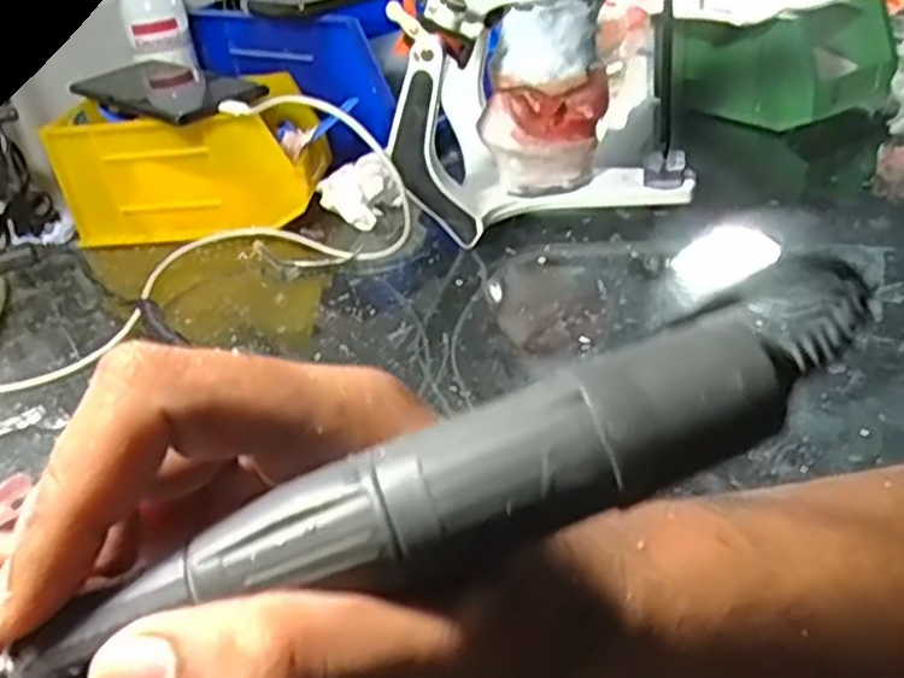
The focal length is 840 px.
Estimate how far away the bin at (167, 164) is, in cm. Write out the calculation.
Opposite edges: (47, 156), (332, 156)
Physical size ≈ 20.8 cm
Size in the image = 332 − 47 = 285 px
Distance from the camera = focal length × physical size ÷ size in the image = 840 × 20.8 ÷ 285 = 61.3 cm
